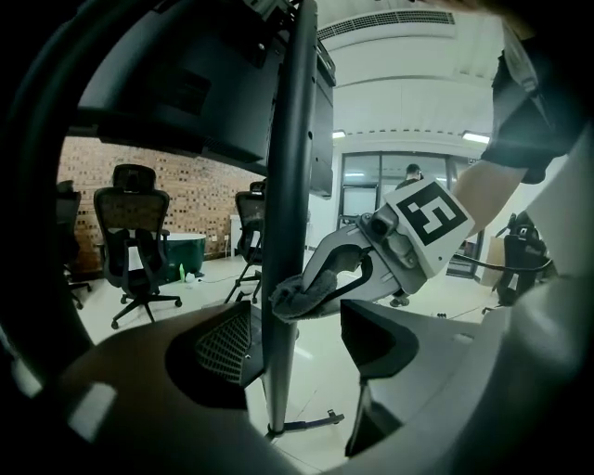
Input: Point [311, 304] and point [365, 206]: how much farther off is the second one (m)?
Output: 3.12
Input: What depth would a depth sensor at the camera report for point [238, 161] (m)?
Output: 0.21
Input: Measure point [365, 206] to point [219, 299], straight line. Answer in m.
Output: 3.46
Input: Can you tell how far point [219, 207] is from the camera (m)?
Output: 2.36
Input: Relative to the camera, is point [320, 145] nearer than point [348, 156]?
Output: Yes
